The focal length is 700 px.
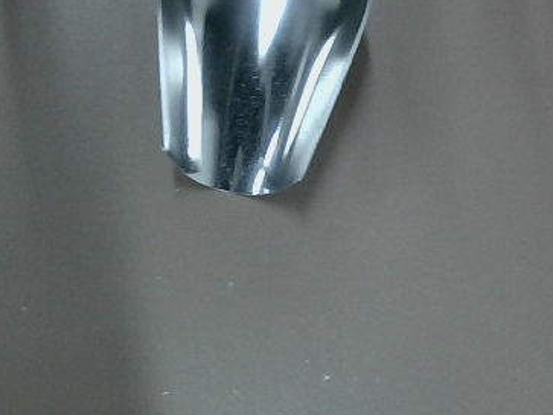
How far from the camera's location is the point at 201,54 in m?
0.335

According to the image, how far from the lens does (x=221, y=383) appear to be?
35.8 cm

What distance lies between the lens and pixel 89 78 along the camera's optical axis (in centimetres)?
35.7

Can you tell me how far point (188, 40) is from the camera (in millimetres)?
335

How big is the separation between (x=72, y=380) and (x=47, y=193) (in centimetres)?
9.5

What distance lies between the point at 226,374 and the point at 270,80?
0.490 feet

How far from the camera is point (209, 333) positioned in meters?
0.358

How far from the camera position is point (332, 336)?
1.187 feet

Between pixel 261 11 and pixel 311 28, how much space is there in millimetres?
25

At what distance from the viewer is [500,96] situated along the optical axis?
0.368 metres

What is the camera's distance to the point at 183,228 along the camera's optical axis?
359mm

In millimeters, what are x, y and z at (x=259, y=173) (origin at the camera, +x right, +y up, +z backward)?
(-8, 17, -343)

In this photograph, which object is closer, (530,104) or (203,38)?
(203,38)

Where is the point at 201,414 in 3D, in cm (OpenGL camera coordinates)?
(-3.8, -10.4, -35.8)

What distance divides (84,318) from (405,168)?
0.181 m

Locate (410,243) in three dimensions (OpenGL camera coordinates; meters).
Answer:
(0.070, -0.019, -0.364)

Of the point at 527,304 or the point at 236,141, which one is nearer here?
the point at 236,141

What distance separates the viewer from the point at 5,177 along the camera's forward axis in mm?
354

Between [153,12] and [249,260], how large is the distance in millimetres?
135

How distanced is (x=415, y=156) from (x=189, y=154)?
0.117 meters
